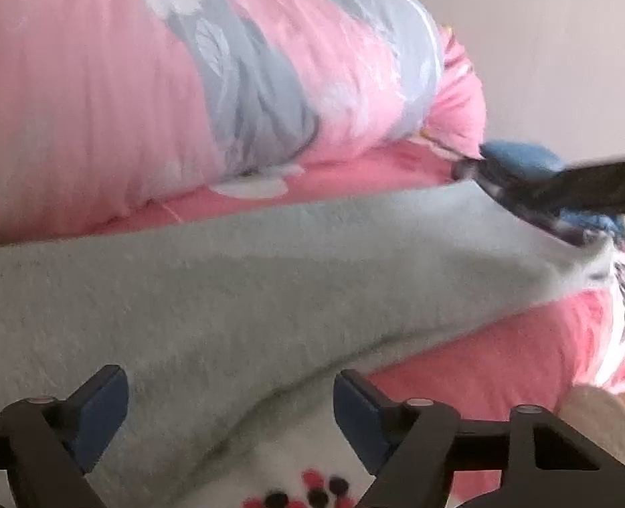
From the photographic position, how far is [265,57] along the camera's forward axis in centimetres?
47.0

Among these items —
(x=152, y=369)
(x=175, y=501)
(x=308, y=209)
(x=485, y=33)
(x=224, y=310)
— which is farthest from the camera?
(x=485, y=33)

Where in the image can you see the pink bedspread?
(497, 354)

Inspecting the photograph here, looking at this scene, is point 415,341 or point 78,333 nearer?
point 78,333

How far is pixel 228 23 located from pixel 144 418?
381 mm

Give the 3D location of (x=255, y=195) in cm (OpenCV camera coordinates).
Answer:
(-5.8, -6.1, 51.0)

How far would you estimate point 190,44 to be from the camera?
398 mm

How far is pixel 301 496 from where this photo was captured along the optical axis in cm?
19.0

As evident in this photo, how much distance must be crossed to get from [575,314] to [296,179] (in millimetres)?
343

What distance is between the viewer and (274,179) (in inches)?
22.05

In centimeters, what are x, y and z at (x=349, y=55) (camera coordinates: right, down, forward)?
(5.2, -24.3, 58.0)

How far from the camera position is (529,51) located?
1.45 m

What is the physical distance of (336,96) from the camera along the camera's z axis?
55.6 cm

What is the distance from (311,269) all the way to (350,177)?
329 millimetres

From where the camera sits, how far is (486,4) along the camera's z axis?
1.52m

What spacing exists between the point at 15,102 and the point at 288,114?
290 millimetres

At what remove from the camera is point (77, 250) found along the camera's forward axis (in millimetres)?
288

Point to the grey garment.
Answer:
[95, 315]

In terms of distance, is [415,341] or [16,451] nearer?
[16,451]
